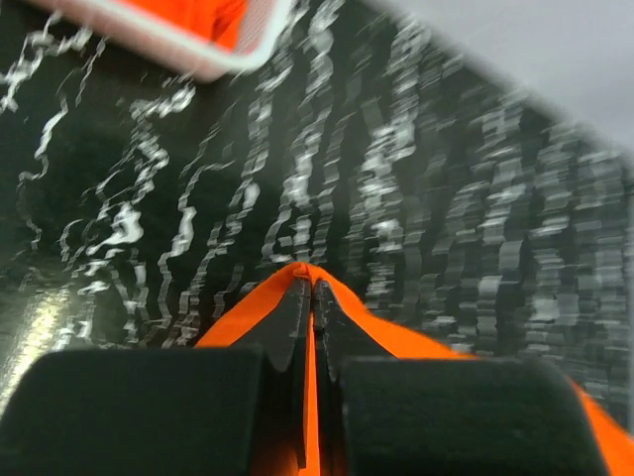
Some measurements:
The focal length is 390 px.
Q: How far away does pixel 6,324 sit from the point where this was shot (m)? Number only.
A: 0.325
Q: What's the spatial distance between pixel 105,158 and pixel 6,324 (m)? Number only.
A: 0.170
Q: how far apart pixel 82,331 and pixel 491,103
[m] Number only.
A: 0.643
Q: Calculate the distance from pixel 404,99 to pixel 393,310. [m] Number only.
A: 0.294
Q: What's the z-distance of pixel 82,331 from the camera (m)? Number only.
A: 0.347
Q: Pixel 393,310: less than 0.7 m from camera?
A: Yes
Q: Is pixel 41,94 less than 0.2 m from the camera?
A: No
Q: whats closer to the camera pixel 105,158 or pixel 404,99
A: pixel 105,158
